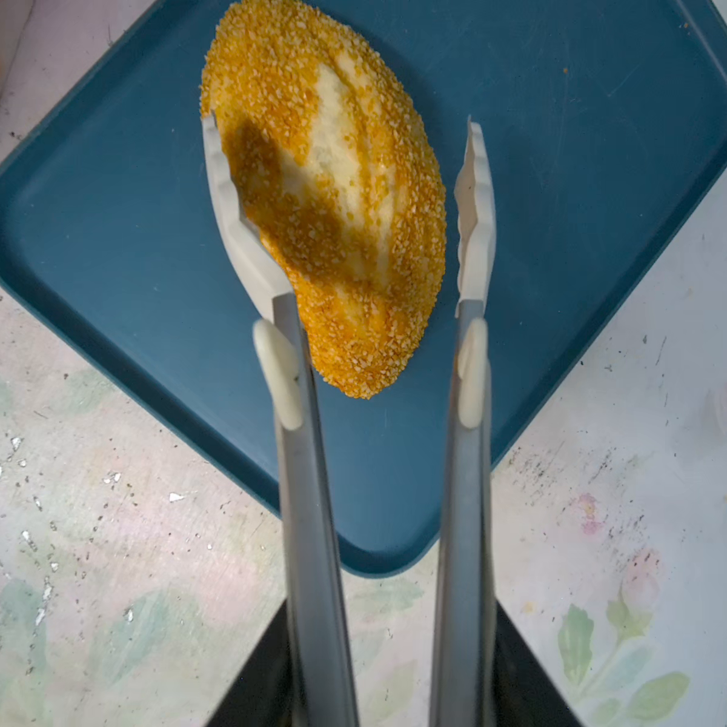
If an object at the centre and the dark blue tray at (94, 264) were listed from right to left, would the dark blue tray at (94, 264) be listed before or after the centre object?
after

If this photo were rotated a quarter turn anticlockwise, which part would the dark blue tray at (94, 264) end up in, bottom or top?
bottom

